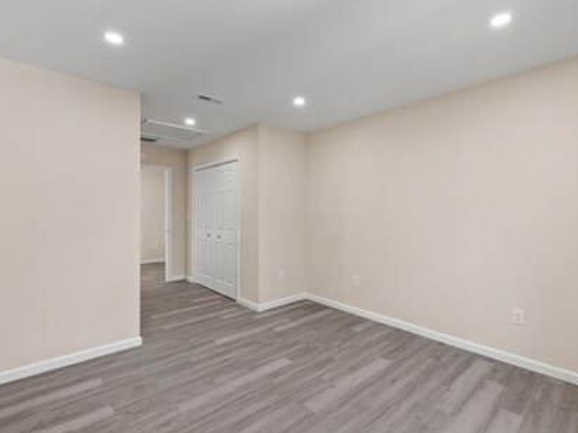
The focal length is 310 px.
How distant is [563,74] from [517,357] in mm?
2236

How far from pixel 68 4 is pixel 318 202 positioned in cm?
312

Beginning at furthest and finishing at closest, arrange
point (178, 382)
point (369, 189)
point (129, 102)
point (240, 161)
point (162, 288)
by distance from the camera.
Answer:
point (162, 288), point (240, 161), point (369, 189), point (129, 102), point (178, 382)

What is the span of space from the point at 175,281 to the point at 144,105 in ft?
10.9

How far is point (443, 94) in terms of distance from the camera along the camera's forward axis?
9.70 ft

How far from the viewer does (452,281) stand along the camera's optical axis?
286cm

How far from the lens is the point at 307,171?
4.55 meters

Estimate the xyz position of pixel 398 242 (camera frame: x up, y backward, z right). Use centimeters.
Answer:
(-29, -337, 124)

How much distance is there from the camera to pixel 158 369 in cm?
260

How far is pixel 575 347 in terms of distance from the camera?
2.09 metres

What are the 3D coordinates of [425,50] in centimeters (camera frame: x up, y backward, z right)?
(117, -218, 99)

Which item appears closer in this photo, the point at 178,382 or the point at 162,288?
the point at 178,382

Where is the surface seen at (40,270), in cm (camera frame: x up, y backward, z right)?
(-44, -267, -194)

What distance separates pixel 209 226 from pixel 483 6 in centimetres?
448

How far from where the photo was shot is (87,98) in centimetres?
289

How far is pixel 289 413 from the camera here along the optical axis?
194 cm

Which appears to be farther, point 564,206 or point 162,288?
point 162,288

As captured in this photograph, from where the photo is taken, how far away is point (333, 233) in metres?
4.14

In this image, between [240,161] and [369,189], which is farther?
[240,161]

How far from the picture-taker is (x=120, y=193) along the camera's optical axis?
3037 millimetres

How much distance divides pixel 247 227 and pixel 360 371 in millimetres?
2429

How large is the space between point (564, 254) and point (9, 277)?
4.19m

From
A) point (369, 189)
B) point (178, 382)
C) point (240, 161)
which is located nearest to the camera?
point (178, 382)
